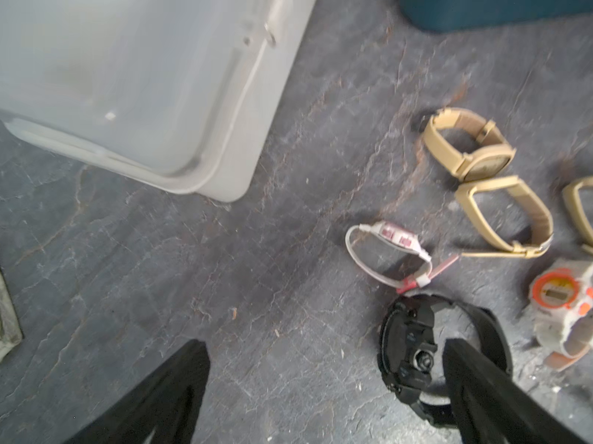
Prompt: Work out how far point (398, 112) is from the camera's viewpoint. No need to be exact.
Response: 21 cm.

Prompt: Work out how far point (541, 134) is from the camera's viewpoint. No need to be exact.
Response: 18 cm.

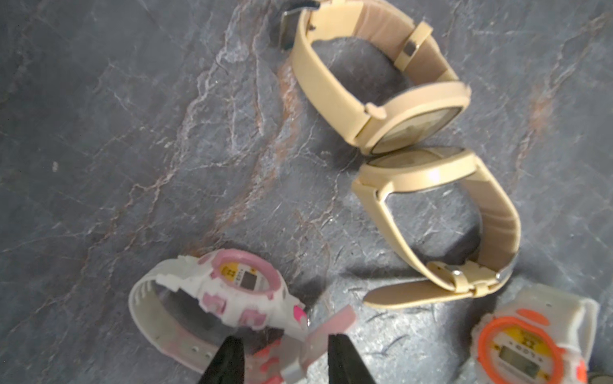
Prompt: Work out how far point (55, 142) is from the camera's viewpoint. No need to be exact.
Response: 10 cm.

Prompt: Work out how far point (439, 206) is from the camera's viewpoint. No need to be exact.
Response: 12 cm.

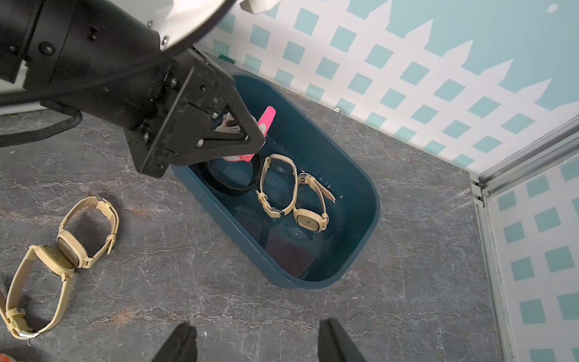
Prompt: Work out how far point (169, 201) is from the camera's viewpoint. No need to be exact.
Response: 30 cm.

Prompt: Work out how far point (516, 119) is from the camera's viewpoint. No need to be exact.
Response: 50 cm.

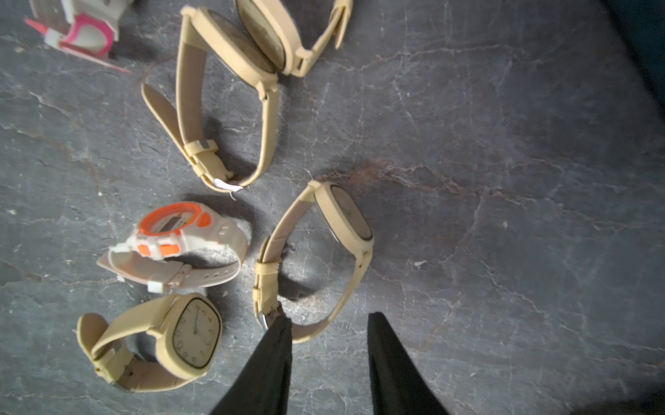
Prompt: Work out how far point (313, 249) is from the camera's viewpoint. No need to be exact.
Response: 13 cm.

Prompt: Work out how far point (83, 249) is from the camera's viewpoint. No need to be exact.
Response: 14 cm.

